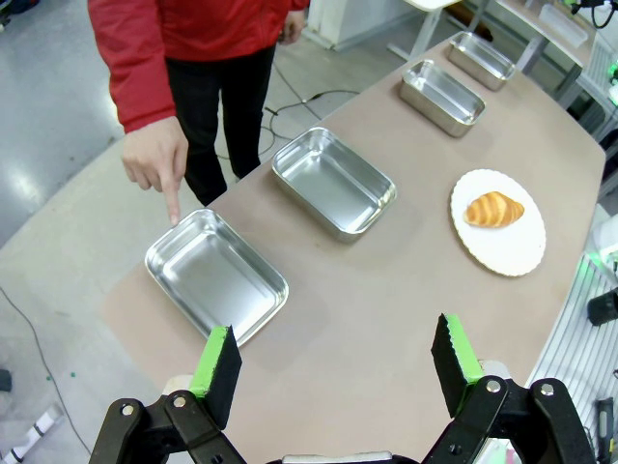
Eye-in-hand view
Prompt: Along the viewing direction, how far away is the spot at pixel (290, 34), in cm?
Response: The camera is 88.5 cm from the spot at pixel (290, 34).

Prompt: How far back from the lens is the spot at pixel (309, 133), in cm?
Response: 56.3 cm, roughly.

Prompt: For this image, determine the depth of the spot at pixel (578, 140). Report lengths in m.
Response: Depth: 0.774 m.

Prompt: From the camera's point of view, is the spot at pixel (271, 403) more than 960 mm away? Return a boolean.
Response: false

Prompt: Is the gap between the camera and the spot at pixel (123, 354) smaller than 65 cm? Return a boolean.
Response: false

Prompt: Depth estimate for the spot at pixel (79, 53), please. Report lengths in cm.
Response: That's 192.0 cm.

